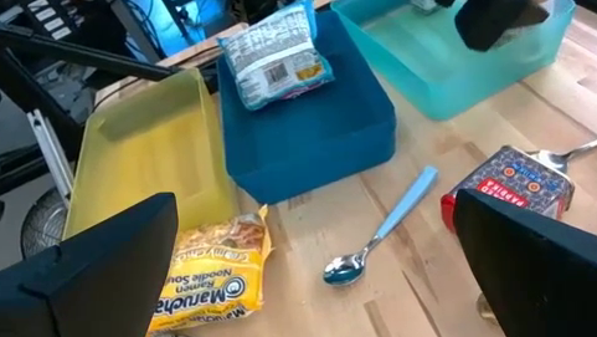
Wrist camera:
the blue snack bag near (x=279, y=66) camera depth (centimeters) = 54.2
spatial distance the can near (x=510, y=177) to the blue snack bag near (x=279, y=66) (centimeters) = 31.4
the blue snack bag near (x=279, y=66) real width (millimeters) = 114
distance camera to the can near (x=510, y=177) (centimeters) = 33.5
